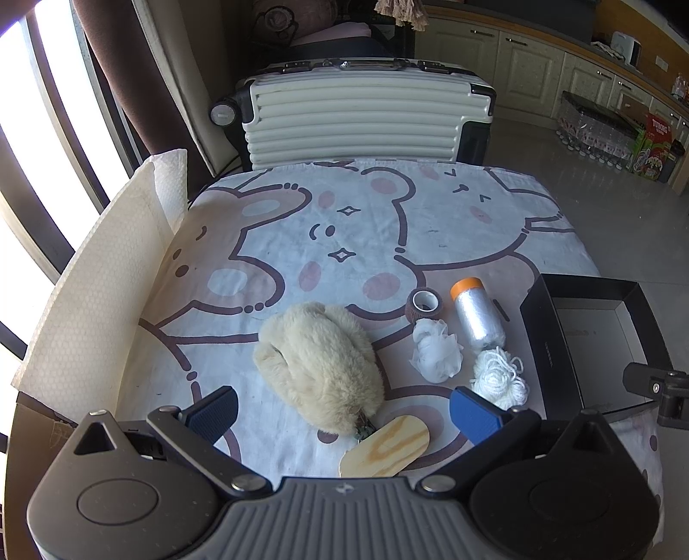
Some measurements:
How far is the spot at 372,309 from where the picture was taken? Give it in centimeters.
around 39.1 cm
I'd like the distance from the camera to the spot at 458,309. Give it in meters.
around 0.361 m
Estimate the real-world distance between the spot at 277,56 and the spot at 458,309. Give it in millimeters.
around 721 mm
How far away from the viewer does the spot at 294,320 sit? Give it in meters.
around 0.308 m
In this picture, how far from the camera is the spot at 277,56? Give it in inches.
around 22.9 in
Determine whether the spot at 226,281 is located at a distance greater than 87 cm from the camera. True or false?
false
